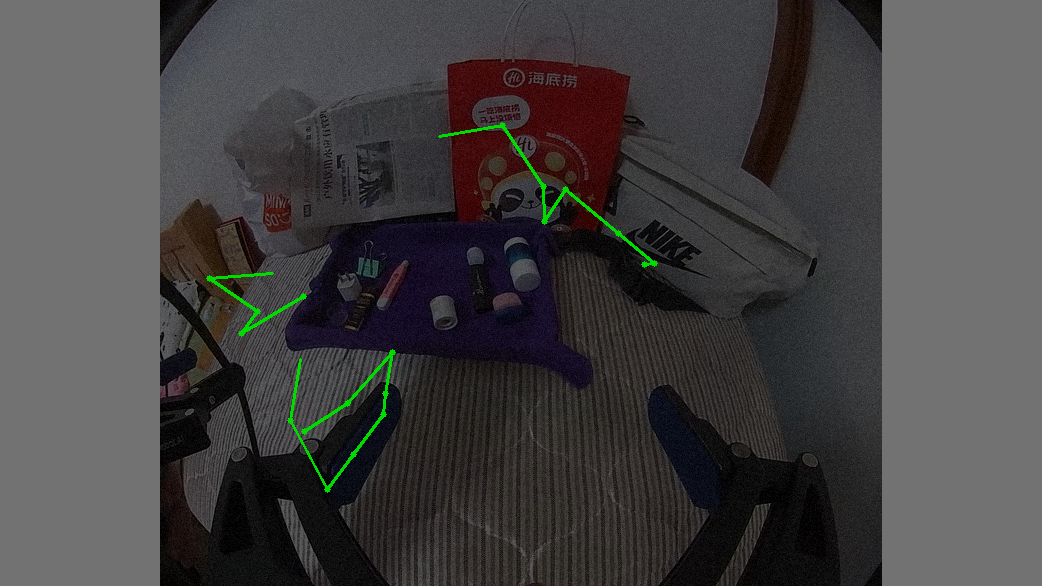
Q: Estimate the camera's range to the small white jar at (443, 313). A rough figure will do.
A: 33 centimeters
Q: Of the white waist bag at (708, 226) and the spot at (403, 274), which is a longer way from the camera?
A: the spot at (403, 274)
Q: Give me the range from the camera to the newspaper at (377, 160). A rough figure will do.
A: 37 centimeters
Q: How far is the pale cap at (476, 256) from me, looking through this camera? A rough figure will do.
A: 40 centimeters
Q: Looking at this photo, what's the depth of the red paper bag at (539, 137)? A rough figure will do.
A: 35 centimeters
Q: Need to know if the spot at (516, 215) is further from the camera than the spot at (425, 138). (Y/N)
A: Y
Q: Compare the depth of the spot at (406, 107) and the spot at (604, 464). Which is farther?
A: the spot at (406, 107)
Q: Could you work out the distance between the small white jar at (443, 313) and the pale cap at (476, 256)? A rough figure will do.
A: 11 centimeters
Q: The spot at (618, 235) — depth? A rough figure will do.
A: 43 centimeters
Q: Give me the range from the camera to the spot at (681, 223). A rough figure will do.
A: 34 centimeters
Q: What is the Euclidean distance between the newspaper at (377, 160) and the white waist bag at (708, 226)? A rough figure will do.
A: 47 centimeters
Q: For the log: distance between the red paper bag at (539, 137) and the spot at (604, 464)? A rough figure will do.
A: 40 centimeters
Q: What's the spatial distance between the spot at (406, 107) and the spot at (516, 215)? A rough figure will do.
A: 23 centimeters
